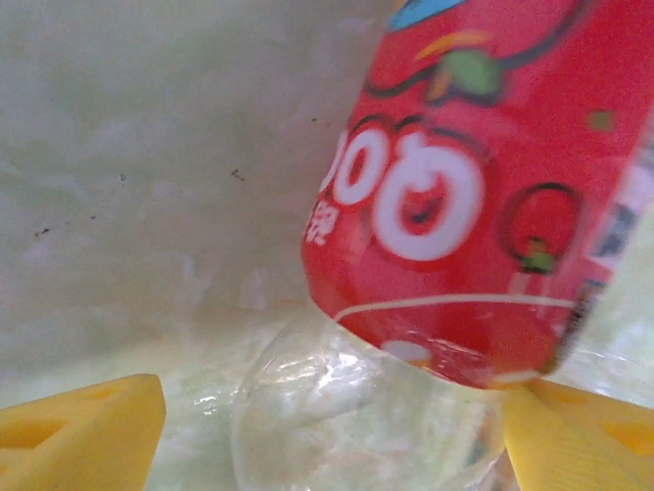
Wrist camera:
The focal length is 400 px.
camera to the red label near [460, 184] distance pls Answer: Roughly 6 centimetres from the viewpoint.
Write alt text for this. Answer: Clear bottle with a red label near two yellow gripper fingers on a pale marbled surface.
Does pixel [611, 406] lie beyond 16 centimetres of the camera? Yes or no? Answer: no
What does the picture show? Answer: A close-up of a transparent bottle with a red printed label, with yellow gripper fingers at the lower edges of the view.
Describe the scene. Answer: A clear bottle with a bright red label lies on a pale, marbled greenish surface with a few dark specks. The label has large white lettering and cartoon-like designs. Two yellow gripper fingers reach in from the bottom corners, the right one at the bottle's edge.
